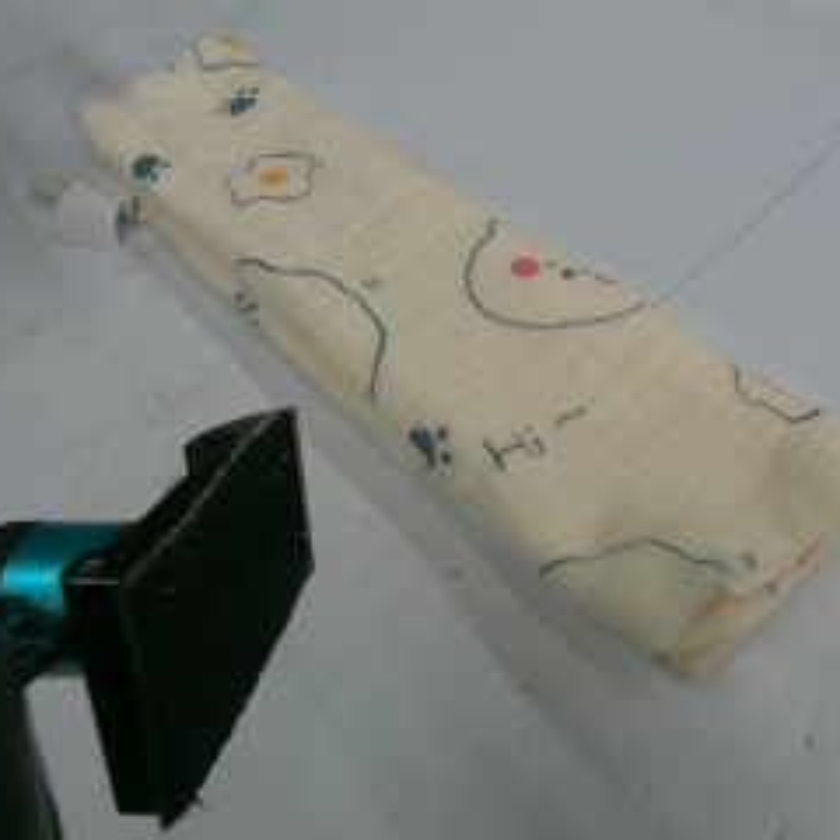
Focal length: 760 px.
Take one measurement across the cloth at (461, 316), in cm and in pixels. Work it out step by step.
Actual size ≈ 7.0 cm
Edge pixels: (382, 442), (517, 229)
Size in pixels = sqrt((517 - 382)^2 + (442 - 229)^2) = 252 px
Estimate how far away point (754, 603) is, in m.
0.152
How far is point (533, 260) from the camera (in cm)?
20.4
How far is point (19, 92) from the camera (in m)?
0.349
